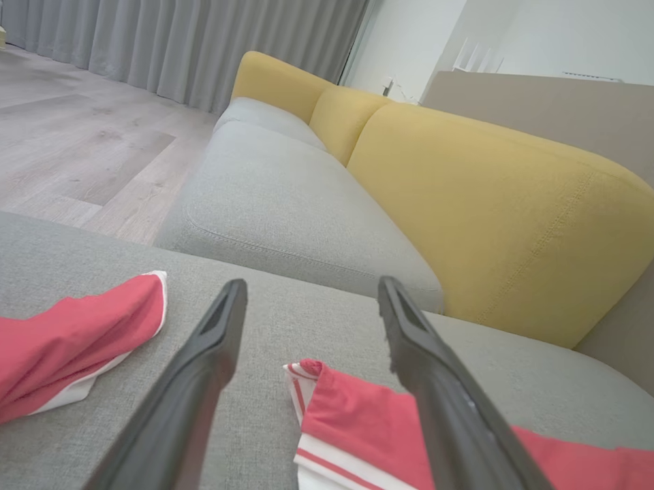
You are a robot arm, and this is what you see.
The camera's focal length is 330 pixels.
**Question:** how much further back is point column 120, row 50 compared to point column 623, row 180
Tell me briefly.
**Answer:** Around 240.5 centimeters deeper.

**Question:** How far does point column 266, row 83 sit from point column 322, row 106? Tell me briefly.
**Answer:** Around 50.8 centimeters, point to point.

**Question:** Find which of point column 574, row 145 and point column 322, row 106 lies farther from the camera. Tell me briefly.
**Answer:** Point column 322, row 106 is the more distant one.

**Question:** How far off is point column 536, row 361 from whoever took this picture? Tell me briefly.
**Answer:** I'd say 46.5 centimeters.

